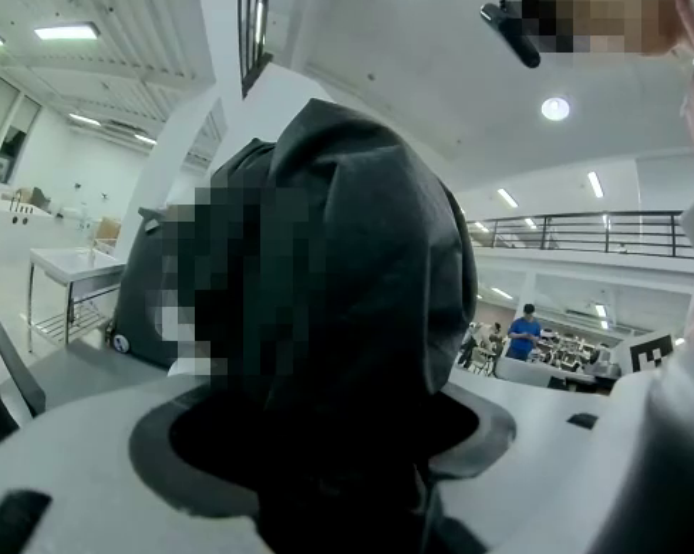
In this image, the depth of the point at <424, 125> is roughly 5.2 metres.
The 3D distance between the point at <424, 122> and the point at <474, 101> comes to 1.6 metres.
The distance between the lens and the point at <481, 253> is 5.3 metres.
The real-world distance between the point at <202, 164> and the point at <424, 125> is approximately 6.0 metres.
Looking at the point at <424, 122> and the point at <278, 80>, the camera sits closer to the point at <278, 80>.
